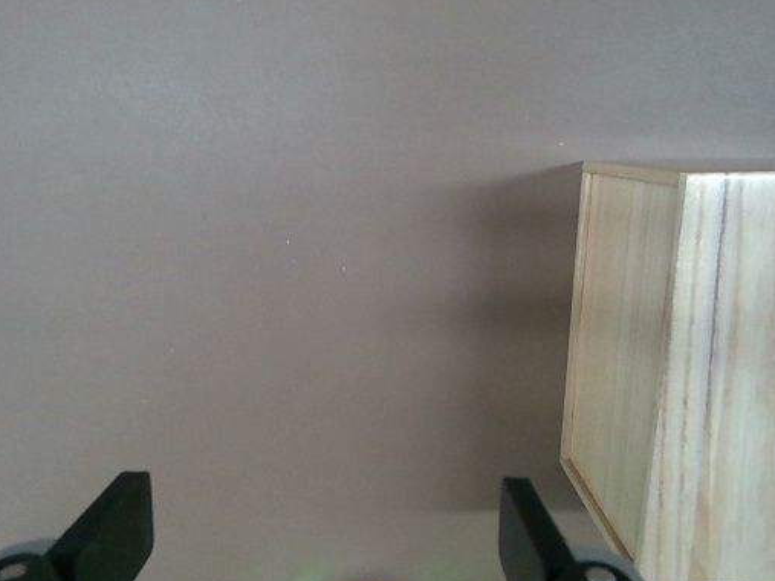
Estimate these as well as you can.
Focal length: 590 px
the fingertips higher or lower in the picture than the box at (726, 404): lower
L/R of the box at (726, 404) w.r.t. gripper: right
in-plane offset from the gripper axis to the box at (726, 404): right: 11.2 inches, down: 2.0 inches
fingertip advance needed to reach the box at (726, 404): 10.9 inches
